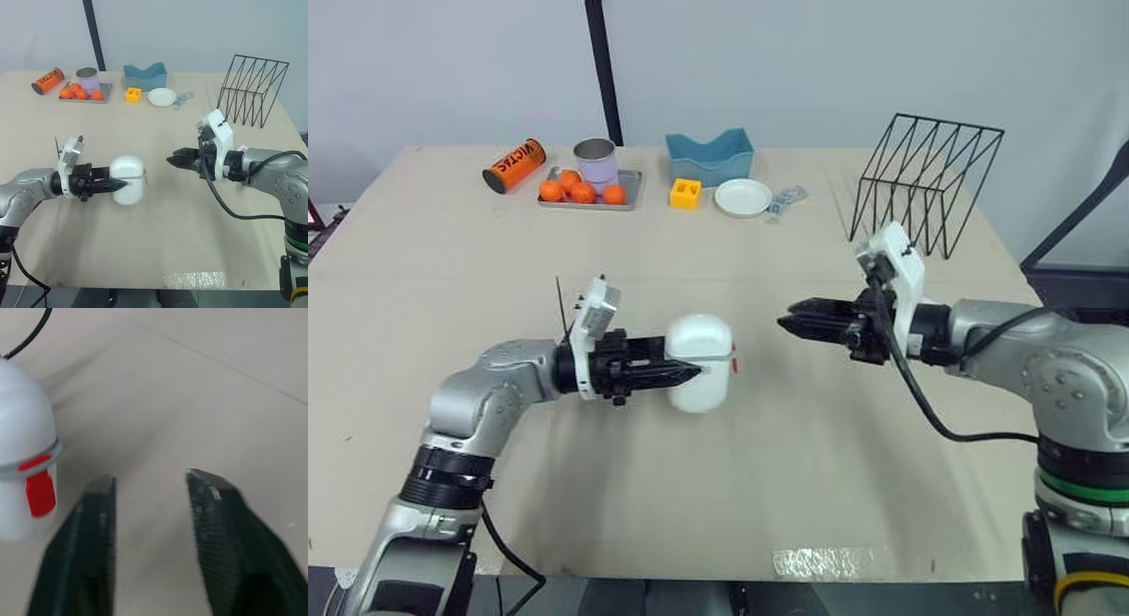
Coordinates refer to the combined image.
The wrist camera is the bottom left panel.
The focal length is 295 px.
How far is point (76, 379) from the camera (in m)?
0.342
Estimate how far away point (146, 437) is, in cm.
27.6
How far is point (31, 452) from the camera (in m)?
0.128
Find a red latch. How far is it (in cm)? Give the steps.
Location: (40, 492)
Opposite edges: (26, 498), (54, 490)
Size in pixels = sqrt((54 - 26)^2 + (498 - 490)^2) = 29 px
Real size: about 1.4 cm
Distance from the camera = focal length * real size / size in pixels = 295 * 1.4 / 29 = 14.2 cm
